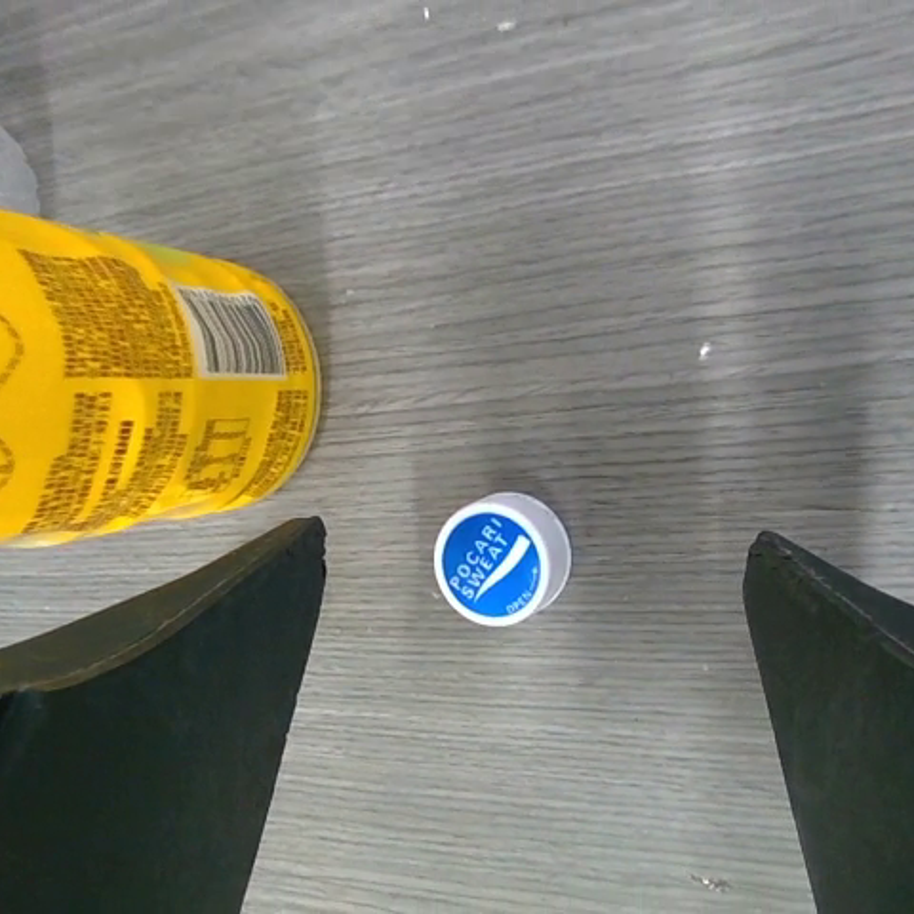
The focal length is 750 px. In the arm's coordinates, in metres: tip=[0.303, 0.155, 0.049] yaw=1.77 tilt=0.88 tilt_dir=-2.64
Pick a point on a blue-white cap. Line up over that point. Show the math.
Blue-white cap: at (505, 547)
Going straight down, the gripper lands at: (566, 530)
Offset right in the image: about -0.011 m
Offset up in the image: about -0.004 m
Image right, in the arm's axes = (cos(yaw), sin(yaw)) = (cos(1.77), sin(1.77)) = (-0.198, 0.980)
Image up, in the arm's axes = (-sin(yaw), cos(yaw)) = (-0.980, -0.198)
Move = offset right * image right + offset up * image up = -0.011 * (-0.198, 0.980) + (-0.004) * (-0.980, -0.198) = (0.006, -0.010) m
New position = tip + move = (0.303, 0.155) + (0.006, -0.010) = (0.309, 0.145) m
Length of the move = sqrt(0.006^2 + (-0.010)^2) = 0.012 m
Lined up before the move (within 0.02 m)? 0.012 < 0.02, so yes
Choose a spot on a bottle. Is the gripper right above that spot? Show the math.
Bottle: at (124, 381)
Going straight down, the gripper lands at: (566, 530)
Offset right in the image: about -0.066 m
Offset up in the image: about 0.032 m
Image right, in the arm's axes = (cos(yaw), sin(yaw)) = (cos(1.77), sin(1.77)) = (-0.198, 0.980)
Image up, in the arm's axes = (-sin(yaw), cos(yaw)) = (-0.980, -0.198)
Move = offset right * image right + offset up * image up = -0.066 * (-0.198, 0.980) + 0.032 * (-0.980, -0.198) = (-0.018, -0.071) m
New position = tip + move = (0.303, 0.155) + (-0.018, -0.071) = (0.285, 0.084) m
Length of the move = sqrt((-0.018)^2 + (-0.071)^2) = 0.073 m
Lined up (within 0.02 m)? 0.073 >= 0.02, so no
